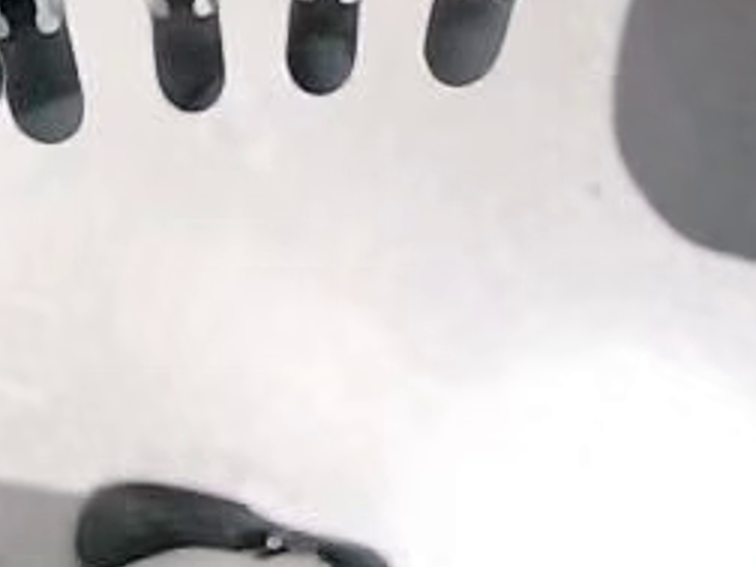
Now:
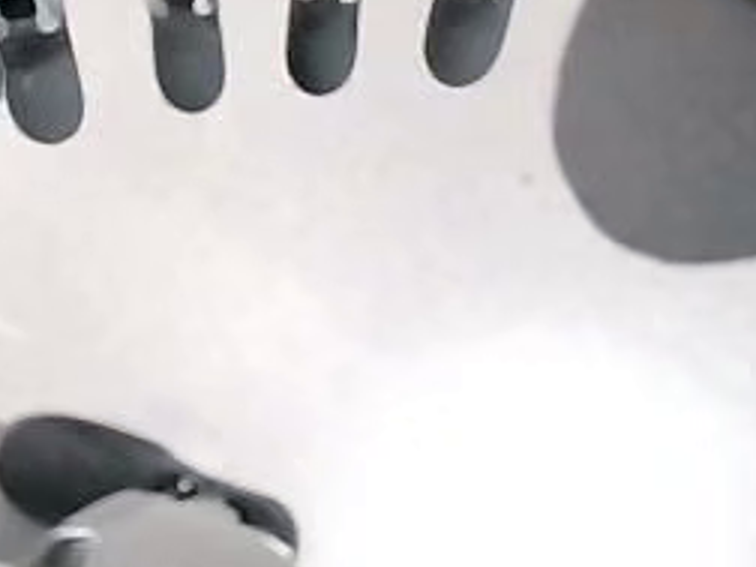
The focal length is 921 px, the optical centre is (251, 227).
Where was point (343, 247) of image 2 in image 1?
[410, 277]
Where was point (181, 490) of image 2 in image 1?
[269, 548]
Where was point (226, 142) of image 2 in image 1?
[279, 181]
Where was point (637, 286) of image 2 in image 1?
[725, 290]
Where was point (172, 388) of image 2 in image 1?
[248, 439]
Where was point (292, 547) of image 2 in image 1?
out of view
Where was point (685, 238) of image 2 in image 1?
out of view
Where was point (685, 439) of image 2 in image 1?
out of view
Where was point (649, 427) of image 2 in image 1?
out of view
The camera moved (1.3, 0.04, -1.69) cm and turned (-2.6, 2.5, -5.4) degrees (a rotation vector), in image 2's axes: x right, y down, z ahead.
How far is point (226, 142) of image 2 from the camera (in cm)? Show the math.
Same point in image 1: (279, 181)
Lens distortion: small
Without the rotation = (279, 181) rotated by (2.6, -2.5, 5.4) degrees = (245, 140)
Disparity in x = 245 - 226 = 19 px
Pixels from centre = 245 - 251 = -6 px
Depth = (focal length * move right - pixels from centre * move ahead) / disparity = (921 * 1.3 - (-6) * (-1.69)) / 19 = (1197.3 - 10.14) / 19 = 1187.16 / 19 = 62.5 cm
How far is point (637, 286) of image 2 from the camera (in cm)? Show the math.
Same point in image 1: (725, 290)
Lens distortion: small
Without the rotation = (725, 290) rotated by (2.6, -2.5, 5.4) degrees = (668, 289)
Disparity in x = 668 - 637 = 31 px
Pixels from centre = 668 - 251 = 417 px
Depth = (focal length * move right - pixels from centre * move ahead) / disparity = (921 * 1.3 - 417 * (-1.69)) / 31 = (1197.3 - (-704.73)) / 31 = 1902.03 / 31 = 61.4 cm
